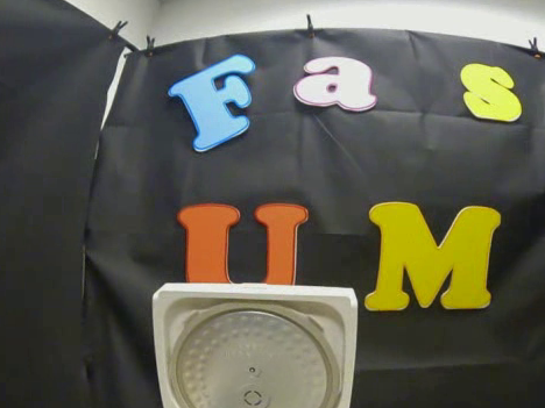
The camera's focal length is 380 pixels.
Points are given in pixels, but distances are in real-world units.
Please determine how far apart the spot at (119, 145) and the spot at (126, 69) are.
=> 34.9 cm
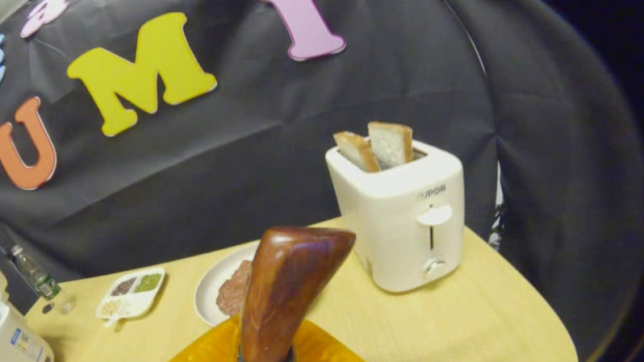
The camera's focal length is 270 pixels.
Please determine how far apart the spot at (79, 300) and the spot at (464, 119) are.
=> 120.9 cm
